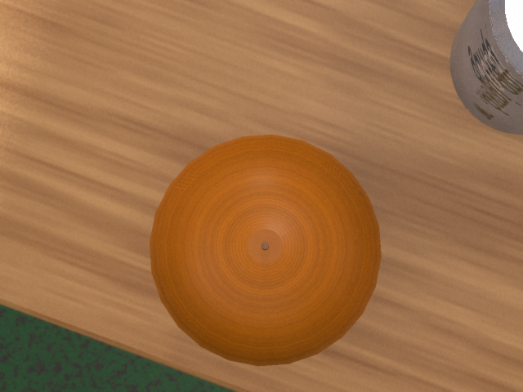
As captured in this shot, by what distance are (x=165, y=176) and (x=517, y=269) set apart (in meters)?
0.134

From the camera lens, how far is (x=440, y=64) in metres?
0.687

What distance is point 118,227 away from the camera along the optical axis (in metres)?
0.684

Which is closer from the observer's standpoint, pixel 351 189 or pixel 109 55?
pixel 351 189

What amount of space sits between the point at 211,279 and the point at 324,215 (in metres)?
0.043

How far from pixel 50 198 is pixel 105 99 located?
0.138 feet

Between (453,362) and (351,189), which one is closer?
(351,189)

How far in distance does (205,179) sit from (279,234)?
0.033 m

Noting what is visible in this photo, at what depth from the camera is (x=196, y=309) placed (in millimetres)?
619

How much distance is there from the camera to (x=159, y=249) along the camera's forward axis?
2.062ft

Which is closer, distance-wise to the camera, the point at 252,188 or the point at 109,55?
the point at 252,188

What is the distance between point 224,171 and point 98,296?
0.295 ft

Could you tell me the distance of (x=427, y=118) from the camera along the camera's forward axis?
2.250 feet

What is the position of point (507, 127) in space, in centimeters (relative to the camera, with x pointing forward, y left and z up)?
(66.5, -8.9, 2.5)

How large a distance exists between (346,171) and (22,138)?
12.9 cm

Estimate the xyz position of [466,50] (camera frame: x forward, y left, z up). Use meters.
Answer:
(0.626, -0.069, 0.049)

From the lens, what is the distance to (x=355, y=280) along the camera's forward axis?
621 mm

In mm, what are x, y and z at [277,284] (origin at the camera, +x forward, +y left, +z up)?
(609, -5, -29)

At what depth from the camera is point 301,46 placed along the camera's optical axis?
2.256 feet

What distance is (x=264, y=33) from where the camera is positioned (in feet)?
2.257

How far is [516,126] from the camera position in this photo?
655 mm
